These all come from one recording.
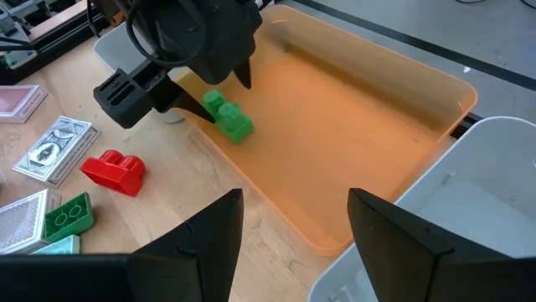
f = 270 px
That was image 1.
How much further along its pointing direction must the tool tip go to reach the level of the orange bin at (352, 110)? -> 20.8 cm
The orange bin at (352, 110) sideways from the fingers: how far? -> right: 8.3 cm
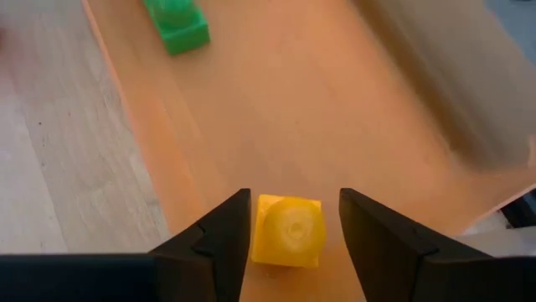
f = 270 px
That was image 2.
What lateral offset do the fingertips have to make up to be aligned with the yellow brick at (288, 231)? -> left: 0.3 cm
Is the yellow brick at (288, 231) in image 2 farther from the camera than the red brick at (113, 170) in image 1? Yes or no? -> no
